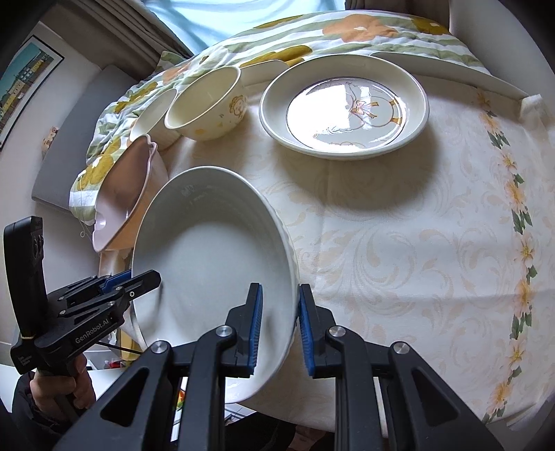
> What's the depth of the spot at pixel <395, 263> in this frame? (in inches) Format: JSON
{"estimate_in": 5.5}
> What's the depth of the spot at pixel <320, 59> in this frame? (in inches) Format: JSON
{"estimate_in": 7.5}
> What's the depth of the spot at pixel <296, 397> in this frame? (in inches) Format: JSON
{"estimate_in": 5.3}
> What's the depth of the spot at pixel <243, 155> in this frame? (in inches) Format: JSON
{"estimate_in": 8.6}
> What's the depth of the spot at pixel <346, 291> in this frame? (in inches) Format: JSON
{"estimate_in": 5.8}
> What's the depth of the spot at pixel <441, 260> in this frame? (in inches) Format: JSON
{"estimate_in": 5.0}
